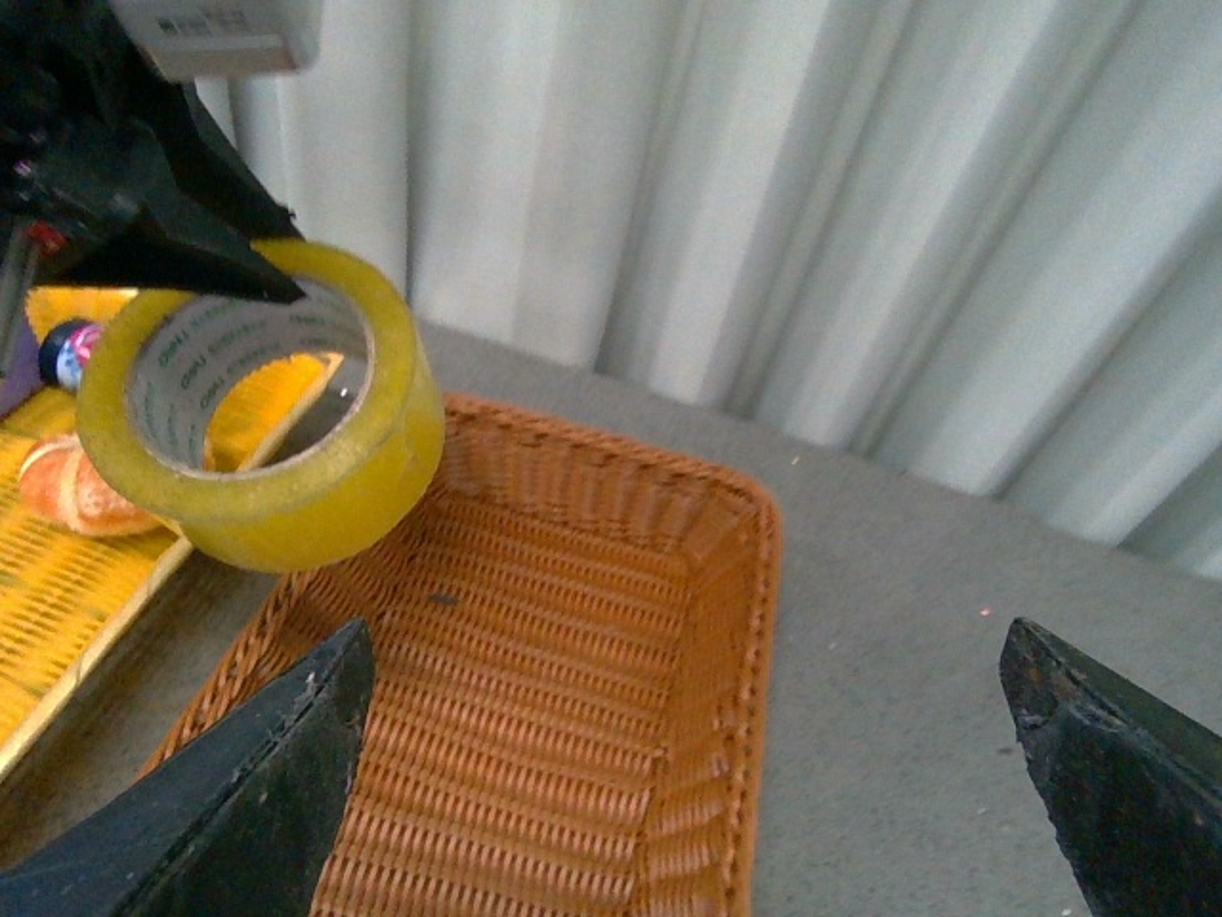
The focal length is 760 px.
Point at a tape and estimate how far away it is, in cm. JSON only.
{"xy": [176, 352], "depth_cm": 28.2}
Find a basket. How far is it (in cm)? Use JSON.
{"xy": [569, 606], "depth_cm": 45.8}
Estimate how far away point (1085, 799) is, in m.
0.084
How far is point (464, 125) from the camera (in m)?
0.547
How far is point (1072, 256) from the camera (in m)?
0.523
